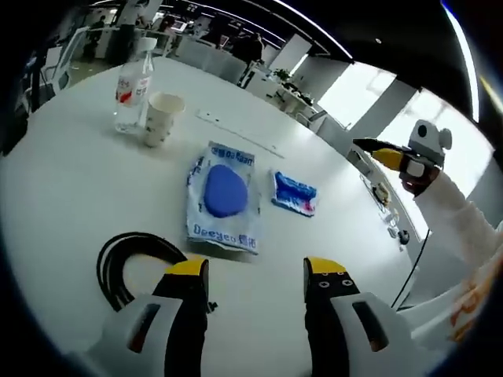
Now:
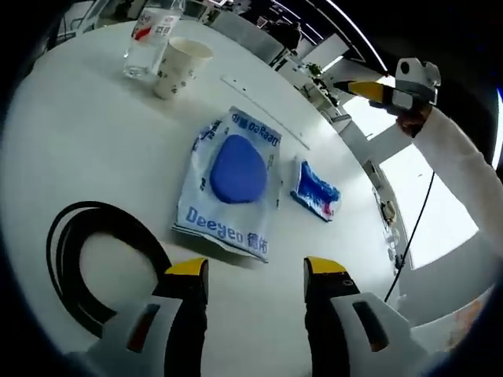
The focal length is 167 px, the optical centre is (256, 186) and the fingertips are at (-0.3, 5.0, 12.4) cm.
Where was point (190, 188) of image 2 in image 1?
[192, 211]
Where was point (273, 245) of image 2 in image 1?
[261, 241]
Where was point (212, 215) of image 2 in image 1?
[211, 227]
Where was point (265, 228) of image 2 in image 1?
[252, 230]
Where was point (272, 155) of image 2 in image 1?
[249, 173]
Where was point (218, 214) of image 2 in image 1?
[215, 225]
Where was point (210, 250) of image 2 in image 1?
[214, 252]
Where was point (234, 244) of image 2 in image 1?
[229, 244]
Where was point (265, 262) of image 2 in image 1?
[255, 254]
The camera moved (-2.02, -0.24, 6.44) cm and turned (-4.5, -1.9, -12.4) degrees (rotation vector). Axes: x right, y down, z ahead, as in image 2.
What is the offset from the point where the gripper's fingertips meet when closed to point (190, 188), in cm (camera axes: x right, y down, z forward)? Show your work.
In image 1: (192, 211)
Lens distortion: small
Corrected for the turn = (192, 211) rotated by (4.5, 1.9, 12.4) degrees = (196, 184)
Disparity in x = 196 - 190 = 6 px, too small to triangulate
Estimated depth ≈ 14.1 cm
Right of the camera ≈ -5.9 cm
Down from the camera ≈ 0.2 cm
From the fingertips = (right, down, depth) - fingertips = (-5.9, 0.2, 14.1) - (-0.3, 5.0, 12.4) = (-5.6, -4.8, 1.7) cm
Between the fingers? no
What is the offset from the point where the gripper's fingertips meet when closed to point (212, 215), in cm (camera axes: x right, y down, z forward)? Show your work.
In image 1: (211, 227)
Lens distortion: too large to triangulate
Estimated depth ≈ 14.6 cm
Right of the camera ≈ -4.0 cm
Down from the camera ≈ 2.7 cm
From the fingertips = (right, down, depth) - fingertips = (-4.0, 2.7, 14.6) - (-0.3, 5.0, 12.4) = (-3.7, -2.3, 2.2) cm
Between the fingers? no
